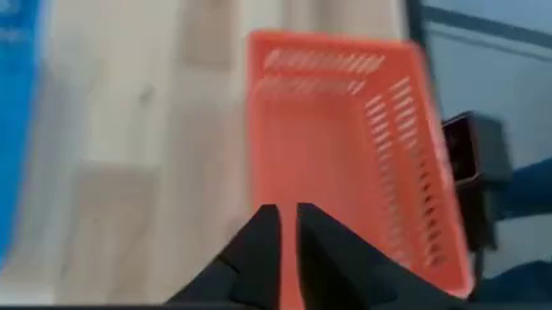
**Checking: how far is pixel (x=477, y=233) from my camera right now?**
276 mm.

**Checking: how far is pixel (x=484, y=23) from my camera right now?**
1667 mm.

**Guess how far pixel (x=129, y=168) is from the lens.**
248 mm.

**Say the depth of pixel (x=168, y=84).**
273 mm.

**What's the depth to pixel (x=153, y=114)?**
263 mm.

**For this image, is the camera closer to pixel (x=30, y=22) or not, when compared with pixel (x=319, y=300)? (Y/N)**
N.

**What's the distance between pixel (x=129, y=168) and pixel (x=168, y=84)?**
63 mm.

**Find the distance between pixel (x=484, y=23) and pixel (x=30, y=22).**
1784 mm.

